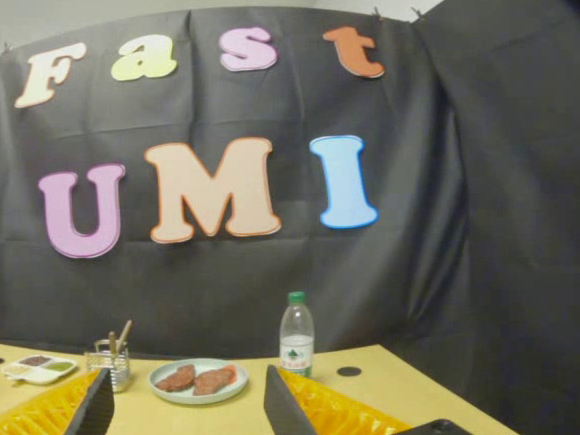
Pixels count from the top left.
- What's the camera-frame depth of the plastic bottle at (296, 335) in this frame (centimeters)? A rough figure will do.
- Somewhere near 55 cm.
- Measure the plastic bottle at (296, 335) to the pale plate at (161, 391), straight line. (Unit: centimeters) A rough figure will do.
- Around 28 cm, point to point.
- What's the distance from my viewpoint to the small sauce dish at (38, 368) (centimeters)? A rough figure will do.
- Approximately 51 cm.
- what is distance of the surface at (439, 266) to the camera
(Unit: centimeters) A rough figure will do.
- 90 cm, roughly.
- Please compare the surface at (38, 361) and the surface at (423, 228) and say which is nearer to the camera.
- It's the surface at (38, 361).
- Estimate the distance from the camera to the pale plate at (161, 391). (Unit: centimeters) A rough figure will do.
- About 48 cm.
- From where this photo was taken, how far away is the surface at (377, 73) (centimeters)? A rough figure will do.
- Around 98 cm.
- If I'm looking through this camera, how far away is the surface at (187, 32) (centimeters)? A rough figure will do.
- About 94 cm from the camera.
